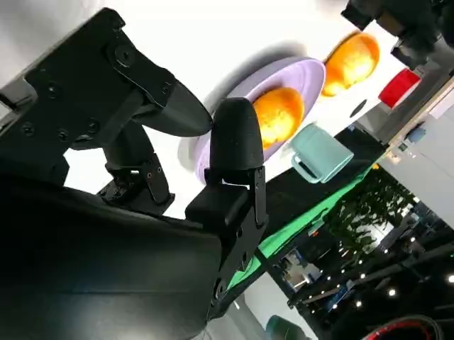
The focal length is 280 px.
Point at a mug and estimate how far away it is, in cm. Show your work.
Pixel: (319, 150)
Opposite edges: (298, 172), (333, 137)
Span in the image = √((333 - 298)² + (172 - 137)²) = 49 px
Physical span ≈ 9.1 cm
Distance from the camera = focal length × physical span / span in the image = 280 × 9.1 / 49 = 52.0 cm
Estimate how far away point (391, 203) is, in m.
3.749
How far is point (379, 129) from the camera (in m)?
1.995
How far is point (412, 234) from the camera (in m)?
3.920
